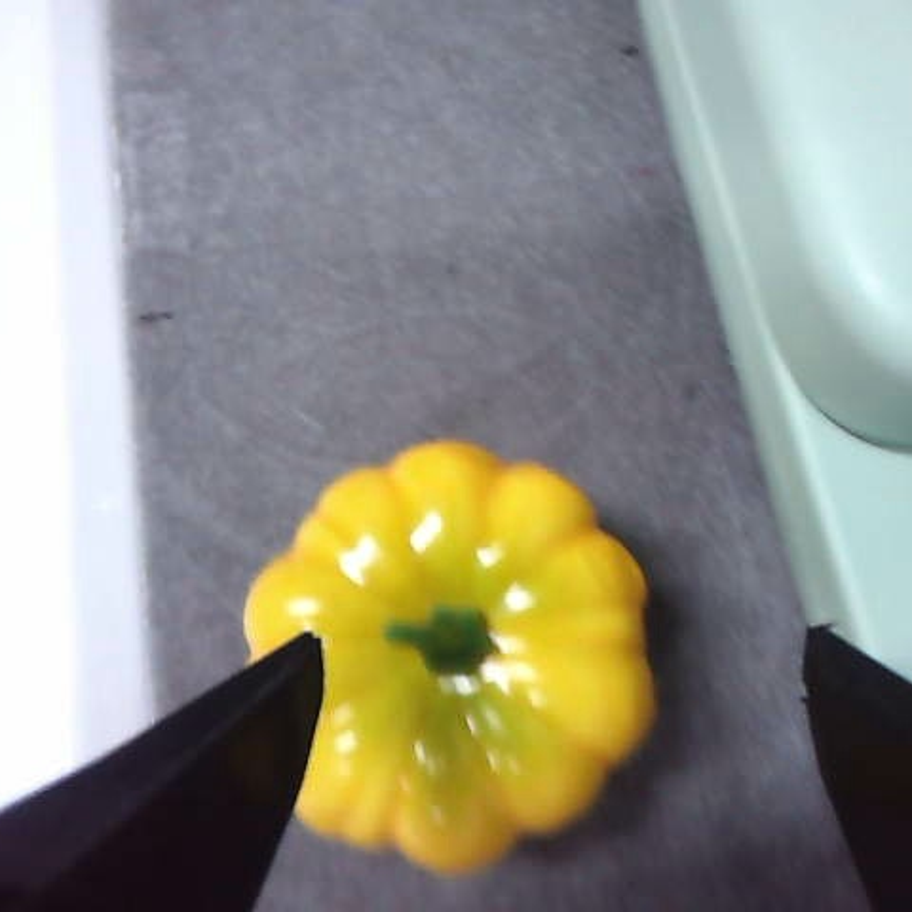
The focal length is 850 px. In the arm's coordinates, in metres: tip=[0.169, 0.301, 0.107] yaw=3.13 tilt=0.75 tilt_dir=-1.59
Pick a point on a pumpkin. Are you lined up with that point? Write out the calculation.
Pumpkin: pixel (449, 646)
Where the gripper would land, going straight down: (563, 686)
Error right in the picture ≈ -0.021 m
Error up in the picture ≈ 0.007 m
Picture right, in the arm's axes = (cos(yaw), sin(yaw)) = (cos(3.13), sin(3.13)) = (-1.000, 0.012)
Picture up, in the arm's axes = (-sin(yaw), cos(yaw)) = (-0.012, -1.000)
Move = error right × picture right + error up × picture up = -0.021 × (-1.000, 0.012) + 0.007 × (-0.012, -1.000) = (0.021, -0.007) m
New position = tip + move = (0.169, 0.301) + (0.021, -0.007) = (0.190, 0.294) m
Distance to move = √(0.021² + (-0.007)²) = 0.022 m
Lined up (within 0.02 m)? 0.022 ≥ 0.02, so no
